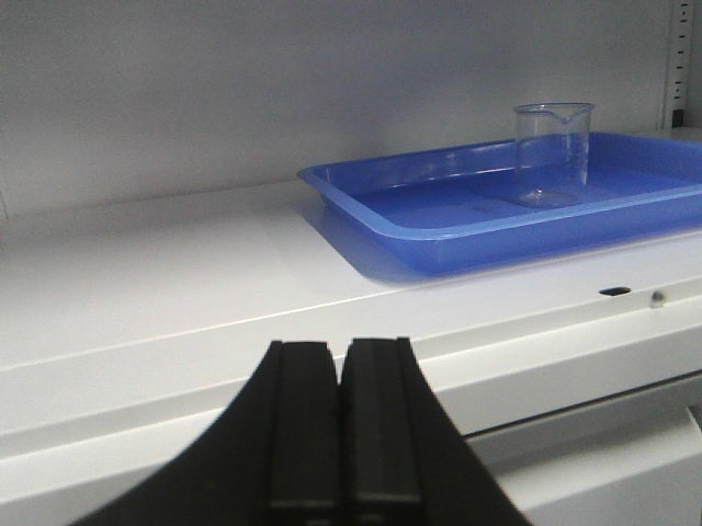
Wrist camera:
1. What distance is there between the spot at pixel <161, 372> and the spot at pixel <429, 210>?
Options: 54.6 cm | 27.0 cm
27.0 cm
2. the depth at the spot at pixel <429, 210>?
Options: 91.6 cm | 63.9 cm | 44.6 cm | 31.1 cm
44.6 cm
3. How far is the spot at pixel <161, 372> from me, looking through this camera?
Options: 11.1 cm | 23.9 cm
23.9 cm
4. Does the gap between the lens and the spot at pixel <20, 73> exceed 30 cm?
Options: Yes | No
Yes
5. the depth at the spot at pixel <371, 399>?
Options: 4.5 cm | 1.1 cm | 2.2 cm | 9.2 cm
9.2 cm
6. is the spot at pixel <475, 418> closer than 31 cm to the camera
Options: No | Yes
Yes
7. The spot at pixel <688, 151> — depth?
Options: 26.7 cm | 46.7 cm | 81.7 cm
46.7 cm
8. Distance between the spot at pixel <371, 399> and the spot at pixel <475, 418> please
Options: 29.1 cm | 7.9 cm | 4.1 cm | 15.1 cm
15.1 cm
